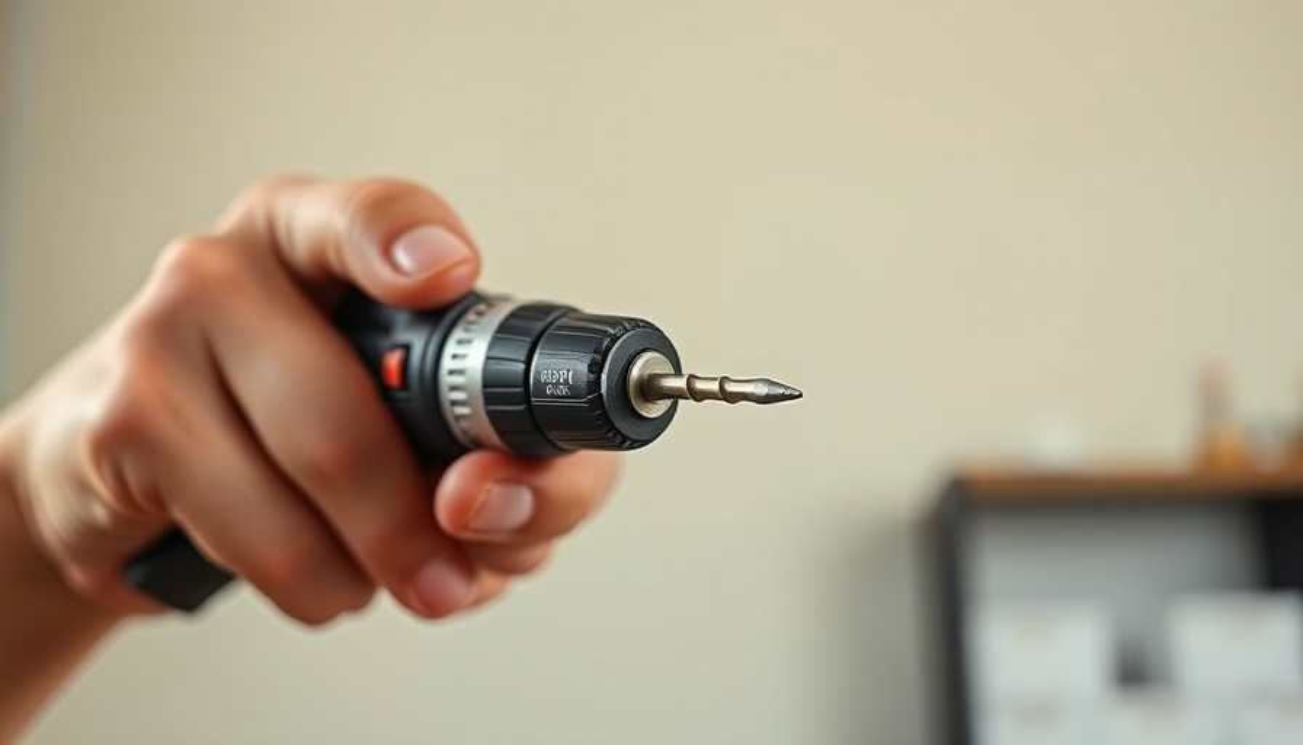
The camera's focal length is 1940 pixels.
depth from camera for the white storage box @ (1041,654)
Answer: 2.8 m
